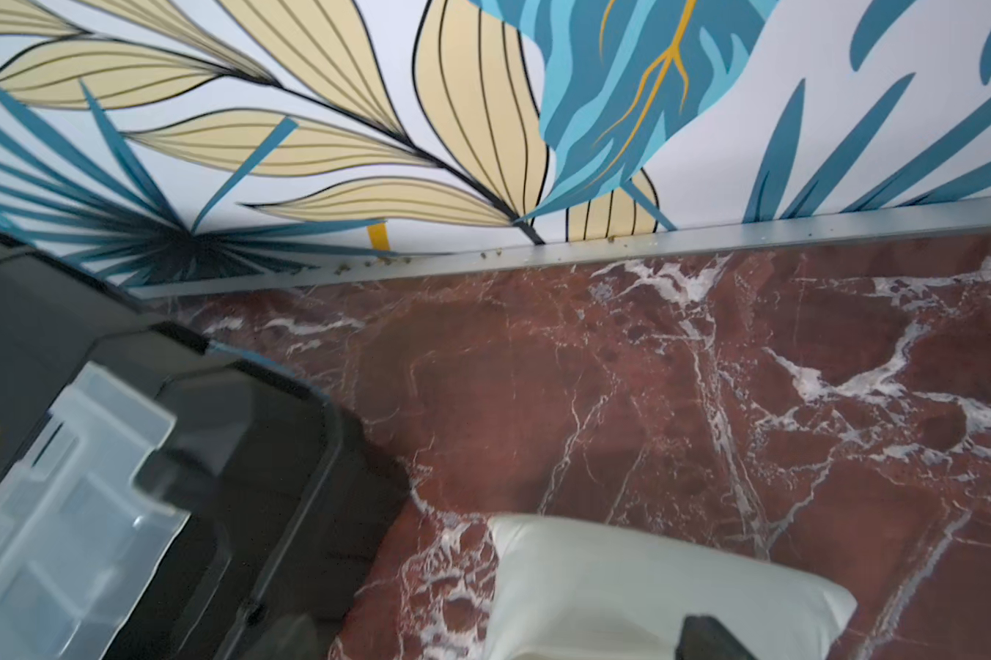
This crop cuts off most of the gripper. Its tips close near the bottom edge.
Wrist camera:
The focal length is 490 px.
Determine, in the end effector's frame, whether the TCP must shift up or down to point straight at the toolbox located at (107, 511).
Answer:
down
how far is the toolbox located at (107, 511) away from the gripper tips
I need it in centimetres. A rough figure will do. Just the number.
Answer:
20
